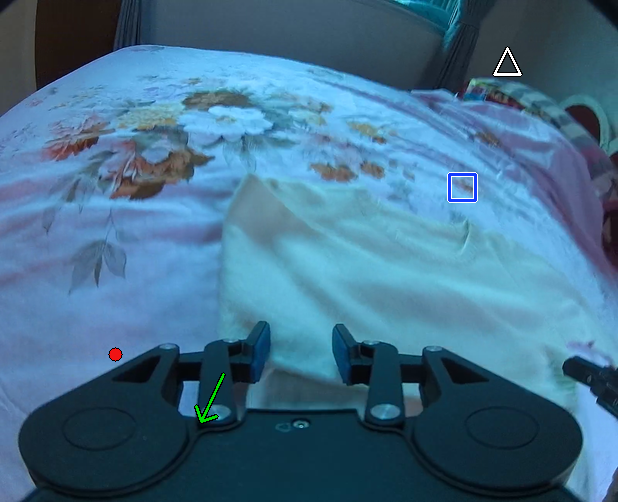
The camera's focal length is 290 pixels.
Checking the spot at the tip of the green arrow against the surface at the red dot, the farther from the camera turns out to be the surface at the red dot.
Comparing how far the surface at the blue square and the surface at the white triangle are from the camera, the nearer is the surface at the blue square.
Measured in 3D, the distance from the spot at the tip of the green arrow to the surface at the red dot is 13.1 cm.
